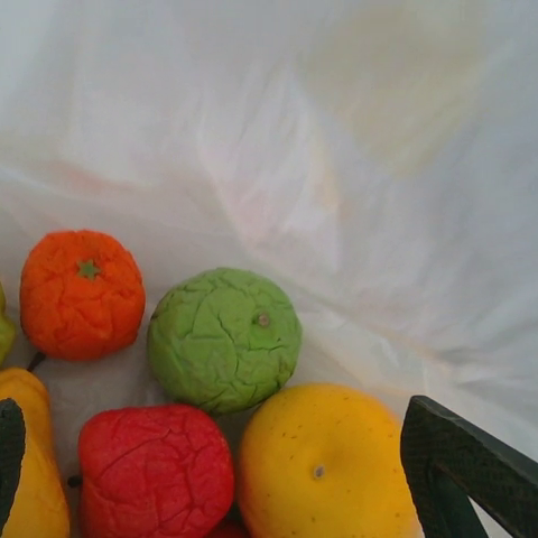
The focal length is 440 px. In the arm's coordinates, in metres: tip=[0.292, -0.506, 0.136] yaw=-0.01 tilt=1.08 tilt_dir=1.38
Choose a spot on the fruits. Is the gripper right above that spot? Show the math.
Fruits: at (224, 337)
Spot straight below the gripper: (148, 472)
Offset right in the picture ≈ 0.028 m
Offset up in the picture ≈ 0.053 m
Picture right, in the arm's axes = (cos(yaw), sin(yaw)) = (cos(-0.01), sin(-0.01)) = (1.000, -0.010)
Picture up, in the arm's axes = (-sin(yaw), cos(yaw)) = (0.010, 1.000)
Move = offset right * picture right + offset up * picture up = 0.028 * (1.000, -0.010) + 0.053 * (0.010, 1.000) = (0.029, 0.053) m
New position = tip + move = (0.292, -0.506) + (0.029, 0.053) = (0.321, -0.453) m
Distance to move = sqrt(0.029^2 + 0.053^2) = 0.060 m
Lined up (within 0.02 m)? 0.060 >= 0.02, so no
